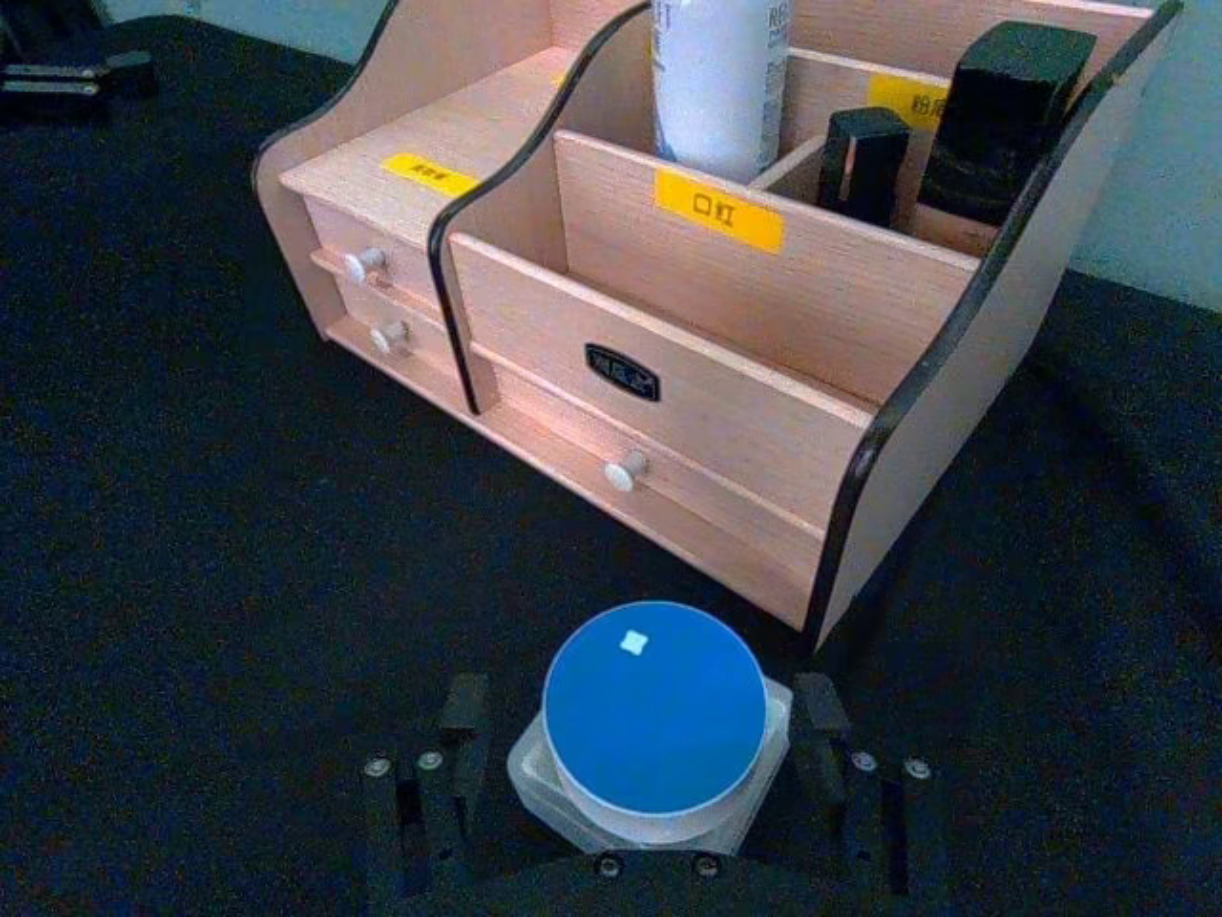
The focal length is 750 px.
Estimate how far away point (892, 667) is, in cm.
23.7
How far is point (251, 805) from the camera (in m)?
0.22
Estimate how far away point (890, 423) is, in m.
0.18
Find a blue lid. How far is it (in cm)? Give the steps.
Position in the image: (655, 698)
Opposite edges: (545, 708), (764, 708)
Size in pixels = 764 - 545 = 219 px
Physical size ~ 4.9 cm
Distance = focal length * physical size / size in pixels = 750 * 4.9 / 219 = 16.8 cm
